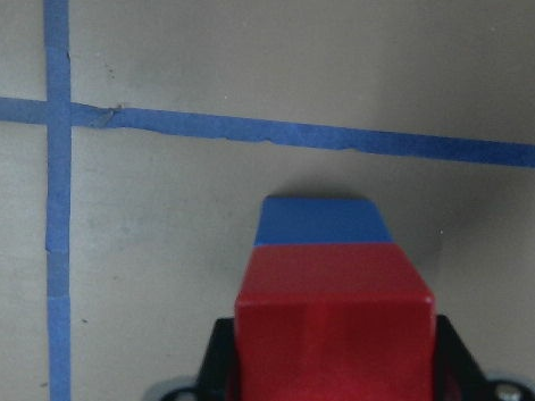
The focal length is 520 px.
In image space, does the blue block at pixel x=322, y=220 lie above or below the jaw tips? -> Above.
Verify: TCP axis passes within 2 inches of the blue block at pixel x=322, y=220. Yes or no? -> Yes.
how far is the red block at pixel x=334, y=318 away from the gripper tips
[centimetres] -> 3.0
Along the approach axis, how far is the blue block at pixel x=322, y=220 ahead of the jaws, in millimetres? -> 43
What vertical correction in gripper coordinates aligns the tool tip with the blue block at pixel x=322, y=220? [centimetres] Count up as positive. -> 3.0
